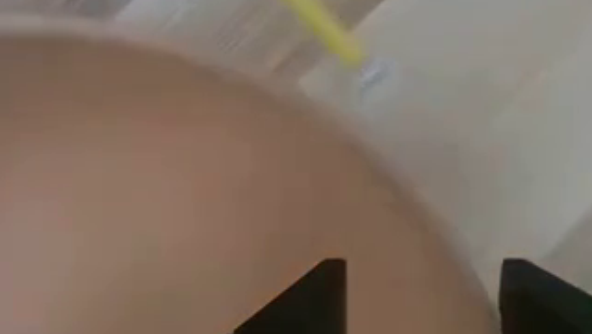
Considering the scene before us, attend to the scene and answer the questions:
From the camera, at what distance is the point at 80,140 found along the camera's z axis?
0.150 m

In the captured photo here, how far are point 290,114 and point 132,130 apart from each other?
0.123 ft

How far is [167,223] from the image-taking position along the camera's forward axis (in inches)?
6.07

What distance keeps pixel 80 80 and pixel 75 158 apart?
0.061ft

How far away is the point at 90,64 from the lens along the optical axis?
0.482 feet

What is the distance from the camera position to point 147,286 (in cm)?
15.7

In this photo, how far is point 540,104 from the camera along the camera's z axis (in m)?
0.168

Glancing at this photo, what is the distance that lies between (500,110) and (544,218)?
36mm

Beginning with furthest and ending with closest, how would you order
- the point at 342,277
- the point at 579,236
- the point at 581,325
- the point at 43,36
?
the point at 579,236, the point at 43,36, the point at 342,277, the point at 581,325

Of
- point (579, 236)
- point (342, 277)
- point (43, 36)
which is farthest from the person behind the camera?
point (579, 236)

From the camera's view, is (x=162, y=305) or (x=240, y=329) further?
(x=162, y=305)

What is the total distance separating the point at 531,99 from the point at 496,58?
16mm

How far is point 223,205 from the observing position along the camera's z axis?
0.504 feet

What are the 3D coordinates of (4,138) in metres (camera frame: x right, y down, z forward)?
(-0.067, -0.007, 0.150)

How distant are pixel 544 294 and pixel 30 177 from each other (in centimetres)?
12.0

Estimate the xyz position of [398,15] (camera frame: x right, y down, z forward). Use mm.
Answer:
(28, -40, 160)

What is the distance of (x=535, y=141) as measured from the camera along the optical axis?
6.67 inches

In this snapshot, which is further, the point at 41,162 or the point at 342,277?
the point at 41,162

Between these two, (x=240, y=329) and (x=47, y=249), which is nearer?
(x=240, y=329)

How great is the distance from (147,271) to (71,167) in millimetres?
31

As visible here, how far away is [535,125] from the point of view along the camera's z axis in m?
0.169

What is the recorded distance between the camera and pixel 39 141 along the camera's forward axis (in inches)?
5.89

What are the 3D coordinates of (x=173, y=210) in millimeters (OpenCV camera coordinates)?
(-30, 11, 154)
